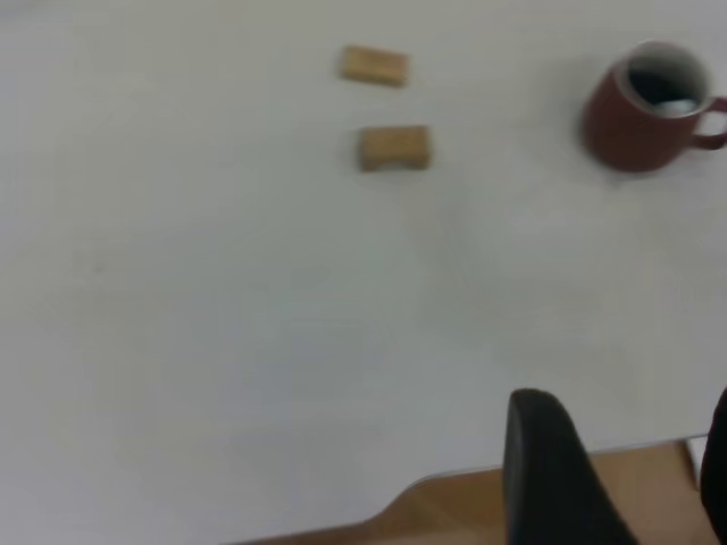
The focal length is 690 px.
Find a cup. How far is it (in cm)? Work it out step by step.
Location: (641, 112)
Endpoints: (630, 52), (669, 162)
Size in pixels = sqrt((669 - 630)**2 + (162 - 52)**2) = 117 px
Actual size ~ 9.8 cm
Depth = focal length * actual size / size in pixels = 690 * 9.8 / 117 = 57.8 cm
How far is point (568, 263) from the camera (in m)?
0.583
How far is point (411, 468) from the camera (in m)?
0.521
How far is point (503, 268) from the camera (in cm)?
58.1
